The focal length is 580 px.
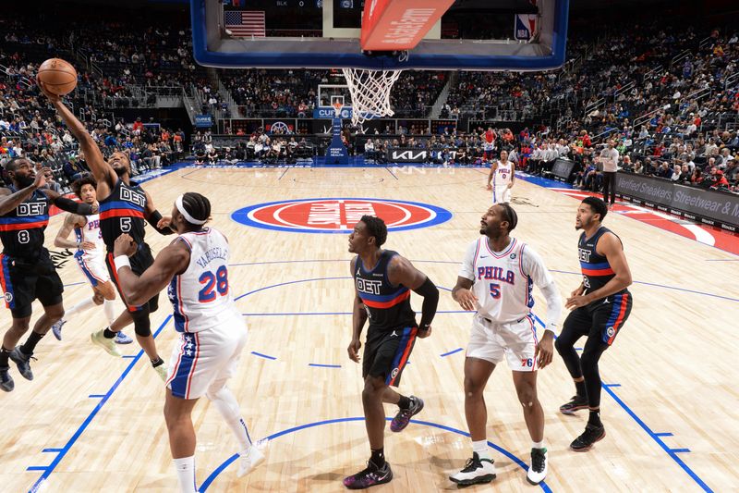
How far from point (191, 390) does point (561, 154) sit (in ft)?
70.0

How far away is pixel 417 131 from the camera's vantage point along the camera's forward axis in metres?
32.0

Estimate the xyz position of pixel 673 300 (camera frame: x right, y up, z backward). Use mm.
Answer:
(4063, -715, -7805)

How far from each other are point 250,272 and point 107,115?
25.1 metres

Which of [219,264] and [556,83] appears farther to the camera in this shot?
[556,83]

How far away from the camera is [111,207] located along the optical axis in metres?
4.71

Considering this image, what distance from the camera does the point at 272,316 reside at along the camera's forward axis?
7.10m

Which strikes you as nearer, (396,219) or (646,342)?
(646,342)

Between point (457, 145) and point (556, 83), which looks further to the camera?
point (556, 83)

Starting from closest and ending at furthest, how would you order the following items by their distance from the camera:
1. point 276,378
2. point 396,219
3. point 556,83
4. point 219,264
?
point 219,264 < point 276,378 < point 396,219 < point 556,83

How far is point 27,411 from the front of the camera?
4.80m

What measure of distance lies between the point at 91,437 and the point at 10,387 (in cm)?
129

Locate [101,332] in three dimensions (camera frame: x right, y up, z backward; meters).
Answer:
(-2.62, -0.84, -5.72)

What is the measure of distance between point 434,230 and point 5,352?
847cm

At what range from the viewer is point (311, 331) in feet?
21.7

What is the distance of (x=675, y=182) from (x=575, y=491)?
1280 centimetres

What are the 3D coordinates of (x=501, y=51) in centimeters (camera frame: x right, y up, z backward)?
(141, 210, -629)

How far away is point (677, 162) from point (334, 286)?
12.7 metres

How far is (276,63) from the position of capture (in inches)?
243

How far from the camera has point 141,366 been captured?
18.6 ft

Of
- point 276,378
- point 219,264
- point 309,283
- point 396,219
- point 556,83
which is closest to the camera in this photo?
point 219,264

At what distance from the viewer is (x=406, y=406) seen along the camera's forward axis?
176 inches

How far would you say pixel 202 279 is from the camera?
11.1 feet
